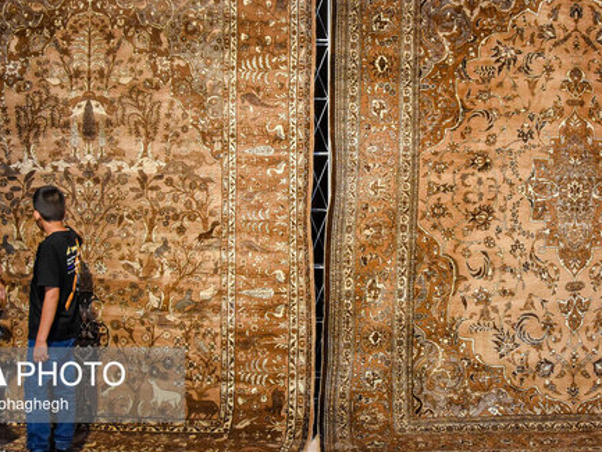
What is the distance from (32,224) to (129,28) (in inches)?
53.4

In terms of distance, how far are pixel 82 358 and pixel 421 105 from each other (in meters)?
2.62

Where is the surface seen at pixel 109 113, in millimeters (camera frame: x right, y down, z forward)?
(-1185, -697, 3868)

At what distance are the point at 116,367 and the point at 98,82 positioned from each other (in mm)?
1763

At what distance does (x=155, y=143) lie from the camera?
12.6 feet

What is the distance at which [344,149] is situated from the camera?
12.3 ft

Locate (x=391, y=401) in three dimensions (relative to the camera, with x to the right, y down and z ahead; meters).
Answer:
(0.55, 1.06, 3.77)

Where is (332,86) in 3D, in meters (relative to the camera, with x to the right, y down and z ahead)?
(0.20, -0.85, 3.77)

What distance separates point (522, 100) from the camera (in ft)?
12.6

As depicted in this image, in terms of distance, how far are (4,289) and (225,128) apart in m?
1.57

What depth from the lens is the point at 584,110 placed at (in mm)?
3838

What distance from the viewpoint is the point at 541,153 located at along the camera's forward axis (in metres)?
3.84

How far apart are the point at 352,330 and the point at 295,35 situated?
183 cm

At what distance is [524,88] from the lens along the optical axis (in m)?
3.83

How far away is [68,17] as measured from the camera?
3.87 metres

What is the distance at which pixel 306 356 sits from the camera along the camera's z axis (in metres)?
3.78

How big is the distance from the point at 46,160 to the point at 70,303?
114 centimetres

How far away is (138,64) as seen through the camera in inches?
152
